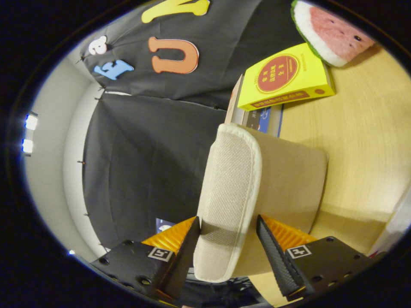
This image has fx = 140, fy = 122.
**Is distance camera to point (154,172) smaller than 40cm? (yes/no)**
No

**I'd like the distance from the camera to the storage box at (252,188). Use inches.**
The storage box at (252,188) is at a depth of 4.3in.

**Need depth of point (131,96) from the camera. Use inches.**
From the viewpoint of this photo, point (131,96) is 39.5in away.

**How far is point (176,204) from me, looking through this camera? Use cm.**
Looking through the camera, point (176,204) is about 103.4cm away.

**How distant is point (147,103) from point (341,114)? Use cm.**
The vector from point (341,114) to point (147,103) has a length of 116.5cm.

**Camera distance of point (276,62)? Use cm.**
The camera is separated from point (276,62) by 22.7cm.

